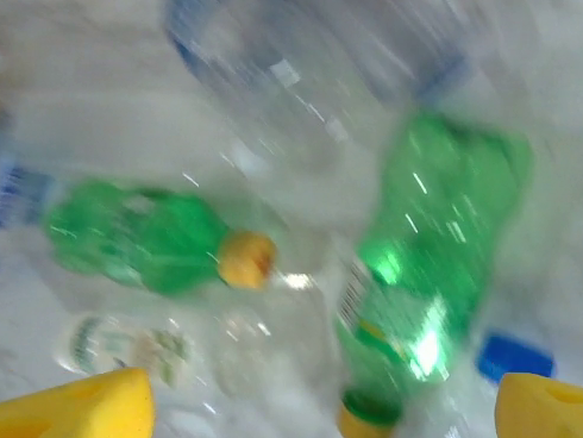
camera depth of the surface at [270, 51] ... 23.2 centimetres
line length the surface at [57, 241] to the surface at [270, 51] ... 18.7 centimetres
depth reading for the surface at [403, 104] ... 24.5 centimetres
